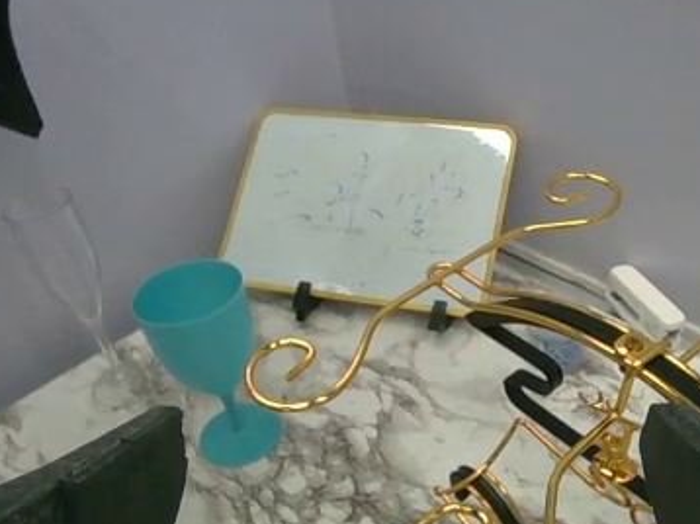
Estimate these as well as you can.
Guess how far point (423, 42) is from the lens.
Answer: 0.844 meters.
Guess how far point (49, 515) is from the lens.
Answer: 0.100 meters.
Guess how far point (337, 133) is from the lens.
Answer: 0.870 meters.
Guess how far point (417, 390) is from the lens.
Answer: 0.713 meters.
Guess how far point (47, 329) is from the lens.
Answer: 0.834 meters.
Guess how far point (79, 397) is from the lens.
Answer: 0.779 meters.
From the viewpoint of this shot, is point (231, 22) under 0.6 meters away? Answer yes or no.
Answer: No.
